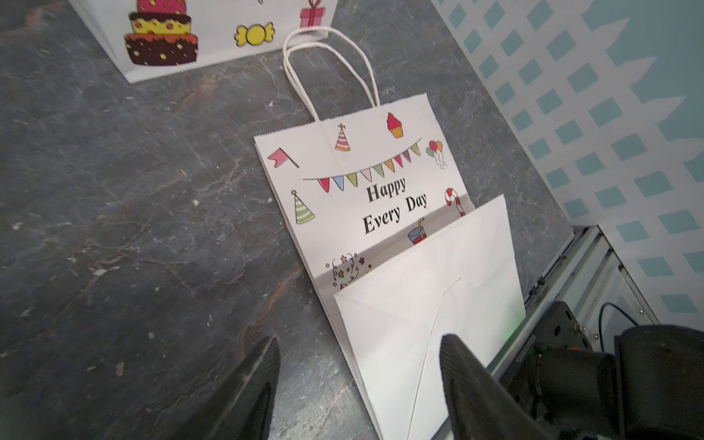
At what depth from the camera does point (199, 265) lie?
17.3 centimetres

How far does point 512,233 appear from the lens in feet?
1.085

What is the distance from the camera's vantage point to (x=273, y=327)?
0.588 ft

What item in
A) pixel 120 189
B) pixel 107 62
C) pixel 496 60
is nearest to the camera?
pixel 120 189

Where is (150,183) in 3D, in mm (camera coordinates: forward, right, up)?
(177, -148, 20)

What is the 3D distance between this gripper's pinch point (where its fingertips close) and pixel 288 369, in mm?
107

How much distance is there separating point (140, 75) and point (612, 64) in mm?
575

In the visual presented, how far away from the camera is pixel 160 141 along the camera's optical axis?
0.617 feet

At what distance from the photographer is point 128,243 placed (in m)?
0.161

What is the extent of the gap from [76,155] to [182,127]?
65 millimetres

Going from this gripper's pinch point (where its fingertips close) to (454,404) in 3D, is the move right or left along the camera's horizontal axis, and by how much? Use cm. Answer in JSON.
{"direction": "right", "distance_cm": 3.5}

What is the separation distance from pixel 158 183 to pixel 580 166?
58.7cm

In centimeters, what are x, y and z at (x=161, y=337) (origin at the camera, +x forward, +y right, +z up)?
(15.3, -12.1, -7.2)

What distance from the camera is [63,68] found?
17.7 centimetres

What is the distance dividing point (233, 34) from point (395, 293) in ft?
0.826

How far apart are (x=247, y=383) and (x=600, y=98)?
0.552 meters

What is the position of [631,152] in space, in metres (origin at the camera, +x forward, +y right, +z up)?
(0.371, 0.416, 0.086)

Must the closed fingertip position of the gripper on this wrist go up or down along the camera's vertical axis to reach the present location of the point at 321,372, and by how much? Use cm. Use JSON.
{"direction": "down", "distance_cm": 6.0}

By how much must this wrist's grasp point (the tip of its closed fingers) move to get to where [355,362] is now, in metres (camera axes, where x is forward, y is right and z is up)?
(0.087, 0.000, -0.052)

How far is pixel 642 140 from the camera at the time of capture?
35.8cm

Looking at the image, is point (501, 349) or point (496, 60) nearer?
point (501, 349)

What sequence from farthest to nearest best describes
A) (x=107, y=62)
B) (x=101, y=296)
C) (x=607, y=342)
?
(x=607, y=342) → (x=107, y=62) → (x=101, y=296)

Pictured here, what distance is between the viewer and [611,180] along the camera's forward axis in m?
0.398

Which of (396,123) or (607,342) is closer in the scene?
(396,123)

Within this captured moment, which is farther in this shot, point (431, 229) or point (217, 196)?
point (431, 229)

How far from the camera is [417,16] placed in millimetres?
416

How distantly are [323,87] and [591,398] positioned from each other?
0.361m
